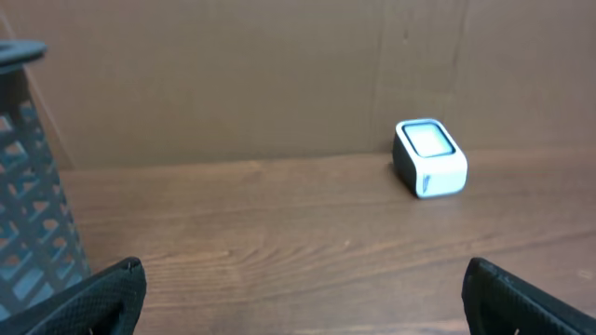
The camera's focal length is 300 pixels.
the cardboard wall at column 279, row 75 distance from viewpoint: 555 millimetres
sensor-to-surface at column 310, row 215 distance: 472 millimetres
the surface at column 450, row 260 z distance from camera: 386 millimetres
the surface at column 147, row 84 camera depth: 560 millimetres
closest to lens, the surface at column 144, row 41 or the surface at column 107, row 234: the surface at column 107, row 234
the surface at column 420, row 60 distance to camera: 546 millimetres
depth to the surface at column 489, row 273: 79 millimetres
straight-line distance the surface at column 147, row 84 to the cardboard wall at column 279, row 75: 247 millimetres
